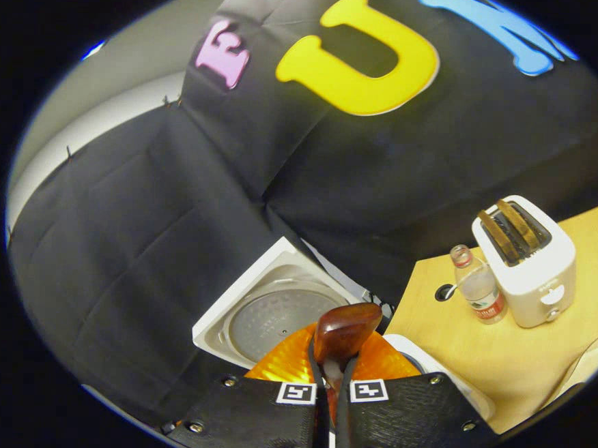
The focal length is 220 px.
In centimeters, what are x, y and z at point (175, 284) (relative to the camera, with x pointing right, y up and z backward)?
(-50.2, -26.2, -74.4)

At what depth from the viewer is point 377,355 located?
0.086m

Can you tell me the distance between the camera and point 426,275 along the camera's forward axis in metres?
0.519

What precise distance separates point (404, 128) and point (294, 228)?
0.460m

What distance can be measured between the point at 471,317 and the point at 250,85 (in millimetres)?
853

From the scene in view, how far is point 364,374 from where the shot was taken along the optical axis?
7.2 cm

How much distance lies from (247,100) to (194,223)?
57.6cm

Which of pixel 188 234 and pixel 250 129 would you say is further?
pixel 188 234

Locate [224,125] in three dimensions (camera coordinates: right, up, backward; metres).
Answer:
(-0.246, 0.347, -0.597)

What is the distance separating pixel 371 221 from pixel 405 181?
163 mm

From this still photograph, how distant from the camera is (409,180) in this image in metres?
0.436

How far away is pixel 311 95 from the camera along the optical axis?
0.429 meters

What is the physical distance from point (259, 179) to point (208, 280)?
506 mm

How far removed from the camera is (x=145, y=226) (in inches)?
29.24

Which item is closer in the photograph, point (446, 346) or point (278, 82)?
point (446, 346)

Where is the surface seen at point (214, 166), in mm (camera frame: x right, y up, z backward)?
(-289, 217, -679)

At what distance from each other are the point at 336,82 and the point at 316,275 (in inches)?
16.74

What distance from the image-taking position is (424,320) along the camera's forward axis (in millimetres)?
407

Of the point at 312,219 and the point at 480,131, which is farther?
the point at 312,219

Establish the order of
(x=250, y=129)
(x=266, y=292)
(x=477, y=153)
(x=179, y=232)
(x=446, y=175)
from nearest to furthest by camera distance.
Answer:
(x=266, y=292)
(x=477, y=153)
(x=446, y=175)
(x=250, y=129)
(x=179, y=232)

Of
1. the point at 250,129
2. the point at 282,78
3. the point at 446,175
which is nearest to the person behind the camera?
the point at 446,175

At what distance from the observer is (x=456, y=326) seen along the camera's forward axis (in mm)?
318

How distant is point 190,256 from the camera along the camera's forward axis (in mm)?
817
